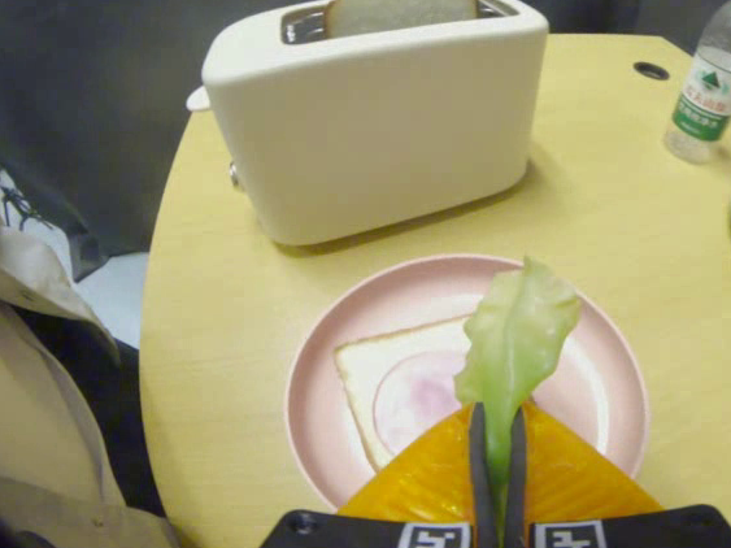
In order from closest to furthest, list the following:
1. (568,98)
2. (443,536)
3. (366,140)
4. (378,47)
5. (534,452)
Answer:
(443,536) < (534,452) < (378,47) < (366,140) < (568,98)

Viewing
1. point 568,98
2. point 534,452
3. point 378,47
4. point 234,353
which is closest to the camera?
point 534,452

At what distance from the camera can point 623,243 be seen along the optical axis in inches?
11.07

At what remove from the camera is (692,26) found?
442 millimetres

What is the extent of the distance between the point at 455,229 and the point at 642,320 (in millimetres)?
158

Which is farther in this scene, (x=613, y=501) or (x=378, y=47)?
(x=378, y=47)

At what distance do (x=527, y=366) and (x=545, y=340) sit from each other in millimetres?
12

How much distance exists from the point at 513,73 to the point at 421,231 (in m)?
0.148

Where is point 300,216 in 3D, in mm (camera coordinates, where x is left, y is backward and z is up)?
(45, -285, 43)

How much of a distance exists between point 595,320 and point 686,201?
0.642ft

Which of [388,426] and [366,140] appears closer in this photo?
[388,426]

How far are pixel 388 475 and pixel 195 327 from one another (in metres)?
0.237

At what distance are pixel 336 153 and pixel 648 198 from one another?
26.6cm

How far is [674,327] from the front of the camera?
0.235 metres

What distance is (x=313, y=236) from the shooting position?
30.3 centimetres

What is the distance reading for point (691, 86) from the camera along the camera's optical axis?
261mm

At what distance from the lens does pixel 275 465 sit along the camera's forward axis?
234mm

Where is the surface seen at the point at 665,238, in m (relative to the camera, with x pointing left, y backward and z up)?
(-0.236, -0.277, 0.030)

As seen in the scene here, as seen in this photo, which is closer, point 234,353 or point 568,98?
point 234,353

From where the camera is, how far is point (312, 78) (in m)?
0.196

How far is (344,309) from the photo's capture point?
0.834 feet

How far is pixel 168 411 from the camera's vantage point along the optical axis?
0.266m

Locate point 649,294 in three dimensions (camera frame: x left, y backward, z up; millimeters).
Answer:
(-200, -254, -20)
